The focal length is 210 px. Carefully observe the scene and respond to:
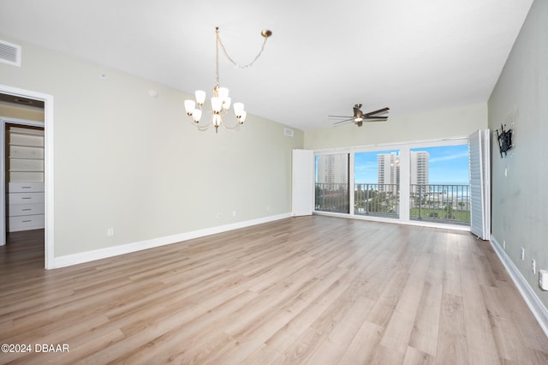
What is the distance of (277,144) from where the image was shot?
6441 mm

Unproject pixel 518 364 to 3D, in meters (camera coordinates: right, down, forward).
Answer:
(1.52, 1.13, 1.33)

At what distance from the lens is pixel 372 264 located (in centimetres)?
298

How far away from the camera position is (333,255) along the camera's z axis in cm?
331

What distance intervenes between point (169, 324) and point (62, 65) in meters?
3.58

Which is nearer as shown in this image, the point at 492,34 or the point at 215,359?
the point at 215,359

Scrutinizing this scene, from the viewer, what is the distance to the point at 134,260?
3.10 metres

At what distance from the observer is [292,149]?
700 cm

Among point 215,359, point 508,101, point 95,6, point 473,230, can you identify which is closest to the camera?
point 215,359

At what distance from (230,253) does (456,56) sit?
4323 mm

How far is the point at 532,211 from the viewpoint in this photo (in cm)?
204

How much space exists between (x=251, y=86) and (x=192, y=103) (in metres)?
1.46

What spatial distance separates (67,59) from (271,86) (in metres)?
2.95

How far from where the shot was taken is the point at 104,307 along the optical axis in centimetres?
197

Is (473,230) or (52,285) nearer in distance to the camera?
(52,285)

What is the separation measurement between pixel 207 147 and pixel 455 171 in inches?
235

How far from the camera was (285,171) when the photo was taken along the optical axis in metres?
6.75

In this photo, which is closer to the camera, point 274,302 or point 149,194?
point 274,302

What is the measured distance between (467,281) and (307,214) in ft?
15.7

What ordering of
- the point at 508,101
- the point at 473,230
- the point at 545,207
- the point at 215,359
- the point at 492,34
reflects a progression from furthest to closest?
the point at 473,230 > the point at 508,101 > the point at 492,34 > the point at 545,207 > the point at 215,359

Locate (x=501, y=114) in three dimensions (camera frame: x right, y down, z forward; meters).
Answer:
(3.58, -1.07, 3.37)

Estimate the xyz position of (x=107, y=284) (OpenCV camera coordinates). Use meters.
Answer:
(-1.87, 1.15, 2.40)

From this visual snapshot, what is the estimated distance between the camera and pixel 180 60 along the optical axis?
10.1ft
